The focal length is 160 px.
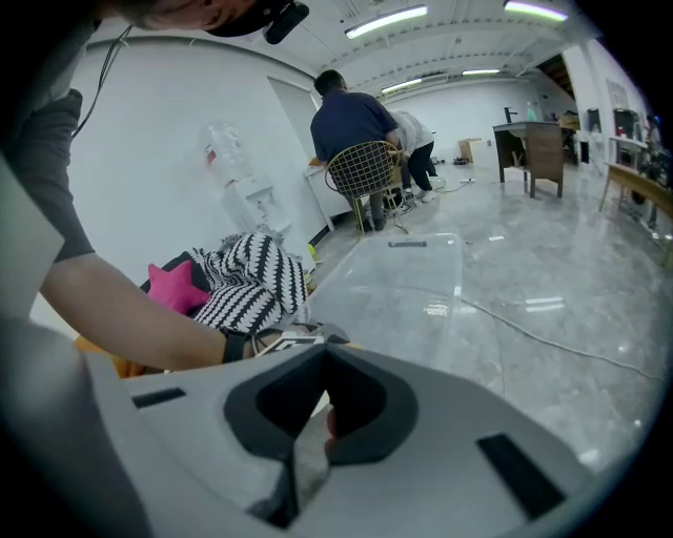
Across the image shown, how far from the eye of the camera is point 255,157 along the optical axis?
117.1 centimetres

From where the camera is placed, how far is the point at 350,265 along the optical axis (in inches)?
27.84

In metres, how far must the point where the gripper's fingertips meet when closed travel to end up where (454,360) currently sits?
0.571

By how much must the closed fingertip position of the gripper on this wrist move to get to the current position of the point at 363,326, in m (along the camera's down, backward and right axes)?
(0.207, -0.583, 0.165)

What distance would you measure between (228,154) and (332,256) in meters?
1.097

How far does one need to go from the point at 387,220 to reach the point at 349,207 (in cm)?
45.9

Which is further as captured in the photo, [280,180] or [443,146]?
[443,146]

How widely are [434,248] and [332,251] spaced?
101.3 cm

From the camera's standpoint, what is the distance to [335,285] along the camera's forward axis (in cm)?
63.8

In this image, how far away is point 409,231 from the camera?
48.67 inches

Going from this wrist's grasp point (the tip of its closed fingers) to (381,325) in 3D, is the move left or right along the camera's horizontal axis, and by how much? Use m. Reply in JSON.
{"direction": "right", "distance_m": 0.237}

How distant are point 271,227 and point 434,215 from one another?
4.645 ft

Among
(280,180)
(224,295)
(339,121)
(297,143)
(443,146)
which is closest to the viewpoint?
(224,295)

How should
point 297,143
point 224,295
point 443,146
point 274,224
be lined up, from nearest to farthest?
point 224,295, point 274,224, point 297,143, point 443,146

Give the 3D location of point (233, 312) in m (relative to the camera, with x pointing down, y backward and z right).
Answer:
(0.144, -0.472, -0.311)

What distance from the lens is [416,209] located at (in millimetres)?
1571

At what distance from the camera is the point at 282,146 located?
143.8 centimetres

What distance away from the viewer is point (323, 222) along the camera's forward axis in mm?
1978

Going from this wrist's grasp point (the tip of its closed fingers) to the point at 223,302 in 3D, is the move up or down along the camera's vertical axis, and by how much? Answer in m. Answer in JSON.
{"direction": "down", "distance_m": 0.073}

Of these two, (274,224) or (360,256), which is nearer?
(360,256)

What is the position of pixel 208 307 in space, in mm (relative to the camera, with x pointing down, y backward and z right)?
(160, -564, -497)

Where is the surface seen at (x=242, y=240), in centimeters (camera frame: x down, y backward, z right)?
(-10.4, -52.8, -30.8)

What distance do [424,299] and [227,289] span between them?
863mm

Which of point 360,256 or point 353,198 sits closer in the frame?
point 360,256

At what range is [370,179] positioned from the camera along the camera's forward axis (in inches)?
35.02

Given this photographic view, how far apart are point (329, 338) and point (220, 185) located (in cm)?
120.6

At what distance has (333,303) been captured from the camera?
0.639 m
